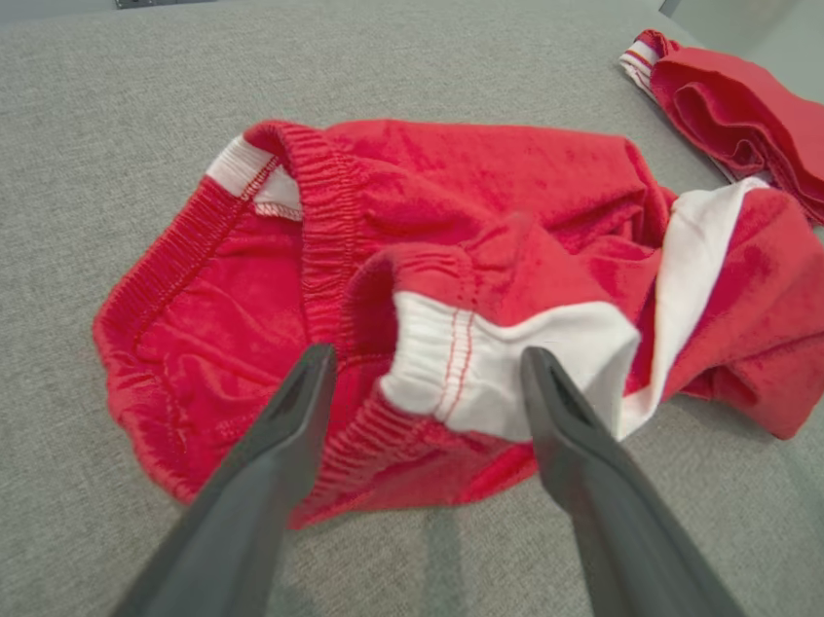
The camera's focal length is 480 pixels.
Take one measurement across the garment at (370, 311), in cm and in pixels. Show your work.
Actual size ≈ 23.8 cm
Edges: (100, 350), (821, 247)
Size in the image = √((821 − 100)² + (350 − 247)²) = 728 px
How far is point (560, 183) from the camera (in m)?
0.170
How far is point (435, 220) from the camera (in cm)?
15.9
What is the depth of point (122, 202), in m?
0.177
